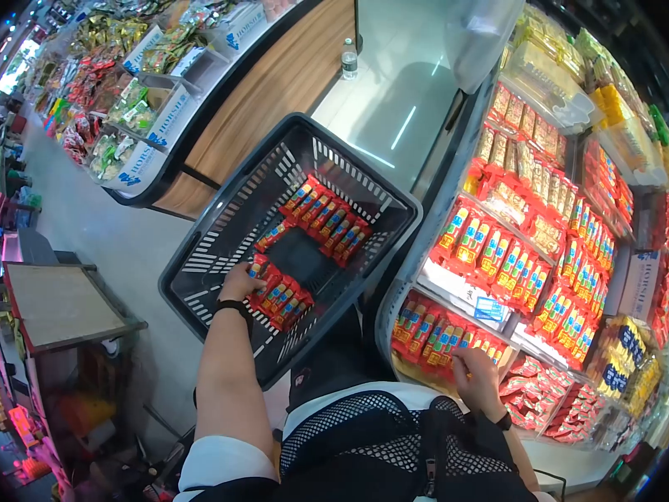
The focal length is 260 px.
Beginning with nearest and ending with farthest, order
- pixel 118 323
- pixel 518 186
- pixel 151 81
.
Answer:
pixel 518 186
pixel 151 81
pixel 118 323

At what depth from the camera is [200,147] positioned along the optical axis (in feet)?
2.341

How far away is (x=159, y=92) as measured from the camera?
1.715ft

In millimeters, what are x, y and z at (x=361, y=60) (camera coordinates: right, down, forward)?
(182, -1201, 1298)

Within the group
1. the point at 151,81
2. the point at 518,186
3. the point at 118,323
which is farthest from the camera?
the point at 118,323

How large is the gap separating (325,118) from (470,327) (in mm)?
1271

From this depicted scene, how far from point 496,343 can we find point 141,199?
3.490 feet

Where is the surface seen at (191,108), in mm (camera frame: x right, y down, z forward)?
(-445, -450, 627)

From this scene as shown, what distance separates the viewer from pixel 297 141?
493 mm

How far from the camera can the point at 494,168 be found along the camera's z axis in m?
0.418

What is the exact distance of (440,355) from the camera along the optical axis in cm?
45.0

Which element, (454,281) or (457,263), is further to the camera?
(454,281)

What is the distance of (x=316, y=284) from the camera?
675 mm

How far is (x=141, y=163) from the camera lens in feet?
1.770

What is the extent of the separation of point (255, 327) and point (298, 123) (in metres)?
0.473

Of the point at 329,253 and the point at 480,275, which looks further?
the point at 329,253

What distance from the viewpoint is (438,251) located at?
0.444 metres

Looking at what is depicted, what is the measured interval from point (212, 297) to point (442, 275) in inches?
20.34

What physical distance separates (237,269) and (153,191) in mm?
434

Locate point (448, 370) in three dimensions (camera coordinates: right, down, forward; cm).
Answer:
(23.4, 24.2, 45.0)

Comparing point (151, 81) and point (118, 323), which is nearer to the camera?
point (151, 81)

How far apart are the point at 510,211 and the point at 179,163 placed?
0.880 m

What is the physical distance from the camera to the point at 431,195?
1.865 feet
